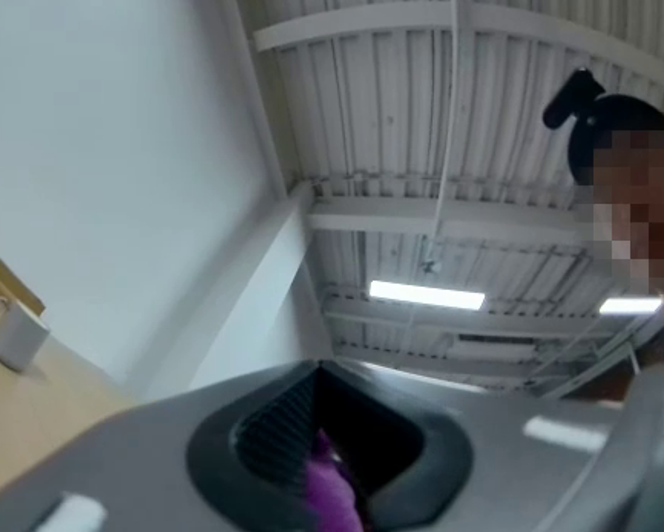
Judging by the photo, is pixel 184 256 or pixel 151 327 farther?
pixel 184 256

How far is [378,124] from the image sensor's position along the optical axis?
1.688m

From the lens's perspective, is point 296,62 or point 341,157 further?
point 341,157

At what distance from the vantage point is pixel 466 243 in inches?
91.66

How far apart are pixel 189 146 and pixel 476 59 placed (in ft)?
6.522

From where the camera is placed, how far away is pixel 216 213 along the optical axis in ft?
4.423

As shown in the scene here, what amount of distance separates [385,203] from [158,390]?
221.0 centimetres

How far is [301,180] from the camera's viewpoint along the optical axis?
2236mm

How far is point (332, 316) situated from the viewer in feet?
12.308

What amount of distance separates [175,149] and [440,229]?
2071mm

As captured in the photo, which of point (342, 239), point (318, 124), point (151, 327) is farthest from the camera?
point (342, 239)

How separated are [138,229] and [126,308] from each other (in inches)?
15.09

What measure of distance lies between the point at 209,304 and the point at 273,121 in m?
1.429

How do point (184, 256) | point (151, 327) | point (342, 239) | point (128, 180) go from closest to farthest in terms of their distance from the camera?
point (128, 180), point (151, 327), point (184, 256), point (342, 239)

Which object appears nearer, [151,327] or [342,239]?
[151,327]

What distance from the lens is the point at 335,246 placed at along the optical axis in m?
2.859

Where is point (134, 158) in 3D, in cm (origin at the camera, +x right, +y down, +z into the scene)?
(-88.8, -47.6, 76.0)

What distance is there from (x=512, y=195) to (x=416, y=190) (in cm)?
92.9

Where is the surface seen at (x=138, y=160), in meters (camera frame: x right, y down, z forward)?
(-0.881, -0.477, 0.784)

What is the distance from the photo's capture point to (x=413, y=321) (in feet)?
10.945

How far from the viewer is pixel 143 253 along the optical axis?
90.3 cm

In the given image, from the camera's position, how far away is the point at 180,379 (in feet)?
3.187

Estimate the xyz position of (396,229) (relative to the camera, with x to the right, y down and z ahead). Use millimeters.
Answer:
(592, -332, 2070)
